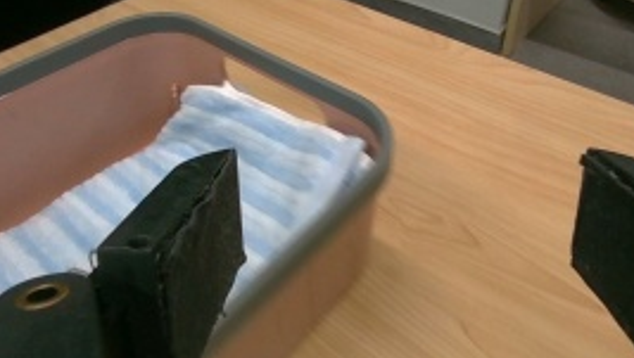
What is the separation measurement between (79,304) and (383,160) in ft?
0.527

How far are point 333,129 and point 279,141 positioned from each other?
1.29 inches

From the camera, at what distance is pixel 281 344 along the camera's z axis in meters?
0.235

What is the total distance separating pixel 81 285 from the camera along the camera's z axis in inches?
2.68

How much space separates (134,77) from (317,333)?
19.0cm

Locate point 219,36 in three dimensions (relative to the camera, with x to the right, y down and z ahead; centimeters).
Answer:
(-5.4, -8.1, 29.4)

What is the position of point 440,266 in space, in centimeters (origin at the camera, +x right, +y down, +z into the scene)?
(6.8, 4.8, 28.1)

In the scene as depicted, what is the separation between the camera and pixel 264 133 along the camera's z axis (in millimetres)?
280

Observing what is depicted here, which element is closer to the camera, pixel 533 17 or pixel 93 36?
pixel 93 36

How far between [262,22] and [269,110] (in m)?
0.218

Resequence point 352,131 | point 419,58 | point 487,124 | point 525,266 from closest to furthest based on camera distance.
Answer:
point 352,131
point 525,266
point 487,124
point 419,58

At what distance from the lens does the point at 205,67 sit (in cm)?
31.7

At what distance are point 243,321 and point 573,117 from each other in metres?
0.294

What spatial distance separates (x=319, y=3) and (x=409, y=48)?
0.377 feet

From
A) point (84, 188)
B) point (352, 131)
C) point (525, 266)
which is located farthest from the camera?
point (84, 188)

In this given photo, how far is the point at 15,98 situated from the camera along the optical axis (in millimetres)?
280

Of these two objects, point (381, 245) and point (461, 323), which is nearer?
point (461, 323)

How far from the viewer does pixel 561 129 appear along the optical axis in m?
0.353

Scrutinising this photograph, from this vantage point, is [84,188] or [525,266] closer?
[525,266]

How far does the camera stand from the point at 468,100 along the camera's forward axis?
0.381 metres

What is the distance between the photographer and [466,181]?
32.3 cm

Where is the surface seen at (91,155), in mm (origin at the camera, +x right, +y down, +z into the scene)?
(-137, -15, 330)

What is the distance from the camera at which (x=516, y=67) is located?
16.04 inches
